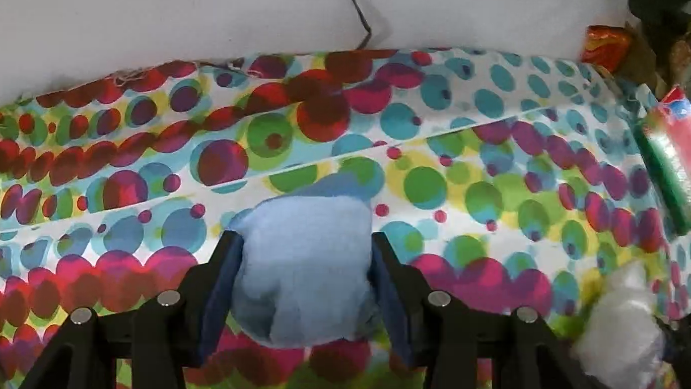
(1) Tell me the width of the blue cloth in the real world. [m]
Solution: 0.047
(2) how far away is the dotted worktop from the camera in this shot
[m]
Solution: 0.152
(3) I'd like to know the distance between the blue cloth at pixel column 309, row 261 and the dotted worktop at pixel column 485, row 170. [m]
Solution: 0.116
